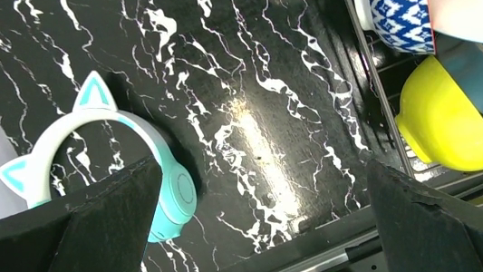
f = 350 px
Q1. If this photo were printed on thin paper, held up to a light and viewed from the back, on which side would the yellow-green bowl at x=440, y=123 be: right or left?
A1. left

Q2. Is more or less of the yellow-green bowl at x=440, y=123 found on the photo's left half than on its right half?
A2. less

